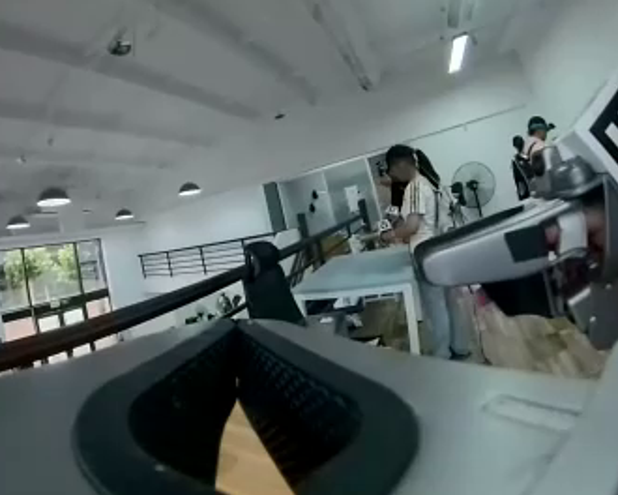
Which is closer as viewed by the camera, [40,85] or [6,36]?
[6,36]

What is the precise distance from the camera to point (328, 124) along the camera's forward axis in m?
6.30

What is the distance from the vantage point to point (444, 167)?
577.3cm

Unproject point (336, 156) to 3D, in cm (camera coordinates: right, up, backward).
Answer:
(68.2, 209.3, -645.6)

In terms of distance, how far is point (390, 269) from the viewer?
2.21m

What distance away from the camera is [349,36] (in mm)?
3426

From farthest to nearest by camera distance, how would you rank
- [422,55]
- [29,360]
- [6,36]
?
[422,55] → [6,36] → [29,360]

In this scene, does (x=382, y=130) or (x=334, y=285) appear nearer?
(x=334, y=285)

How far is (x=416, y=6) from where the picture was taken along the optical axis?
316.9 cm

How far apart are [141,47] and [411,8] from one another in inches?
154.81

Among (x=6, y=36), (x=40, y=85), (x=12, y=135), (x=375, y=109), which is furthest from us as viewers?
(x=375, y=109)

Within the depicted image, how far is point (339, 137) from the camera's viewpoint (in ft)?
20.74

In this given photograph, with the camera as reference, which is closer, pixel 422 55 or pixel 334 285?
pixel 334 285

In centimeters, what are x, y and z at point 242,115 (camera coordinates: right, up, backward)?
(-143.6, 298.0, -578.4)

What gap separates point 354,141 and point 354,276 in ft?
15.91

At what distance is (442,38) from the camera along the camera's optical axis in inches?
166.95

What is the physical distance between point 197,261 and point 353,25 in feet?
23.05

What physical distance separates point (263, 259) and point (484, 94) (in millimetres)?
6278

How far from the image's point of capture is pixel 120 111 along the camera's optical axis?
4059mm

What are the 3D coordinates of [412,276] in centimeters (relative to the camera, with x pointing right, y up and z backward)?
(68.2, -20.0, -190.5)

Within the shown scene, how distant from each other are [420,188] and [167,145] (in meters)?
6.25

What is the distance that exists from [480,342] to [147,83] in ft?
17.25

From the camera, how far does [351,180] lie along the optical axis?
7.46 meters
